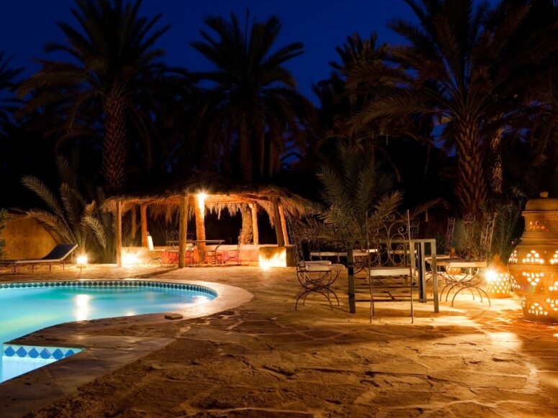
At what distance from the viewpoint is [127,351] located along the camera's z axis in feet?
13.2

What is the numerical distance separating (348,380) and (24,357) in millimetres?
3014

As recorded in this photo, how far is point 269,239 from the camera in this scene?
23.2 metres

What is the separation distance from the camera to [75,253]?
54.9 ft

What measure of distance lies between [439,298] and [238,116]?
421 inches

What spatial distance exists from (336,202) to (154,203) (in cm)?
623

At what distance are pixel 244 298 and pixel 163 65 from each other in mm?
12689

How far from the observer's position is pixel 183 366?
3.58 metres

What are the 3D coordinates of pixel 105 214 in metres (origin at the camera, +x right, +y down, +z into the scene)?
(-5.94, 0.17, 16.65)

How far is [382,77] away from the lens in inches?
478

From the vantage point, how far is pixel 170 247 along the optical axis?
15.4 metres

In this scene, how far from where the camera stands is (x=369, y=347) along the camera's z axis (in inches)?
164

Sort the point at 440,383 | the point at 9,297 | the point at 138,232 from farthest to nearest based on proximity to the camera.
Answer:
the point at 138,232 → the point at 9,297 → the point at 440,383

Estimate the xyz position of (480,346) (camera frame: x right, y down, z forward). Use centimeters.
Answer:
(167, 114, 423)

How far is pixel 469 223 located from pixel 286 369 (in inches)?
287

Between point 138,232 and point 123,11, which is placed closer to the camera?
point 123,11

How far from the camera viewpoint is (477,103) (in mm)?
11368

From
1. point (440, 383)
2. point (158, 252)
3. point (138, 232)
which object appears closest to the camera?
point (440, 383)

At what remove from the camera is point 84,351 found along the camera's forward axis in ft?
13.2

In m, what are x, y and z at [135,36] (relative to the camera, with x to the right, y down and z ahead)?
(-4.98, -6.00, 16.87)

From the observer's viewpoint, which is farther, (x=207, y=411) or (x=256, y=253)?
(x=256, y=253)

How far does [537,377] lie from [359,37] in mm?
19552
